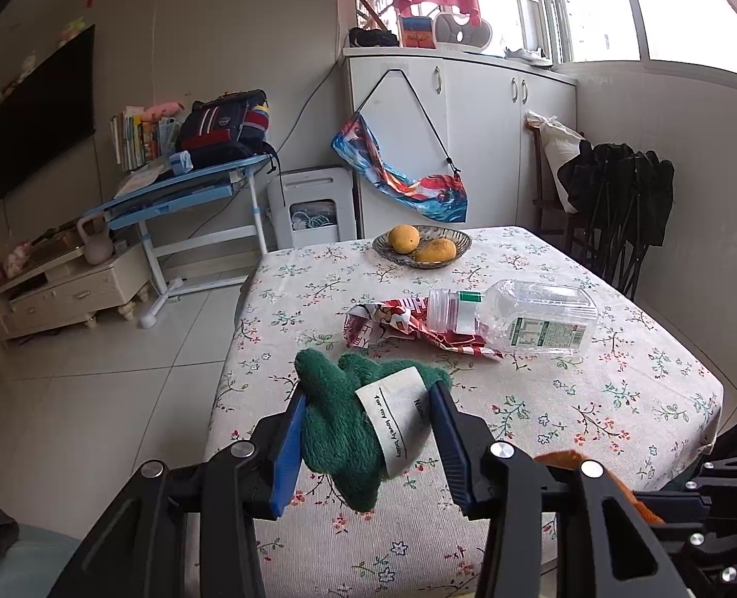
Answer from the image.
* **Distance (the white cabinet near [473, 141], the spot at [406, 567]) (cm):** 150.4
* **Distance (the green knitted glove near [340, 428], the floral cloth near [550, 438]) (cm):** 17.9
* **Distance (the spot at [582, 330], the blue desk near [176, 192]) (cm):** 124.4
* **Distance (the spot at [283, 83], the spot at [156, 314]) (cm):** 124.0
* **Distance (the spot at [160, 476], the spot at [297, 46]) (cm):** 166.0
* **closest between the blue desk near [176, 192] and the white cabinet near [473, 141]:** blue desk
